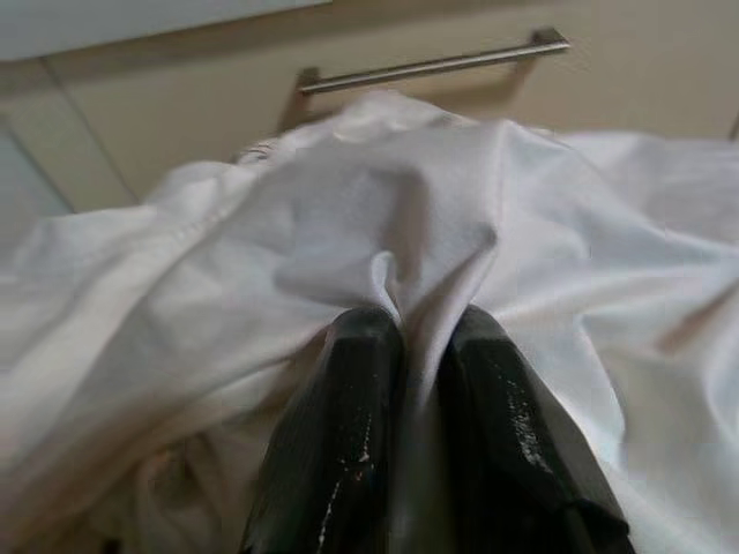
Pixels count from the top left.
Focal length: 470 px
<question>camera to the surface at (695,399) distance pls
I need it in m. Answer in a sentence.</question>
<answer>The surface at (695,399) has a depth from the camera of 0.094m.</answer>
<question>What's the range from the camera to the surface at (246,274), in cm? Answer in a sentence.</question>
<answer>The z-distance from the camera to the surface at (246,274) is 12.6cm.</answer>
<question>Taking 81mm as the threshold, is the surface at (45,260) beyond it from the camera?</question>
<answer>Yep</answer>
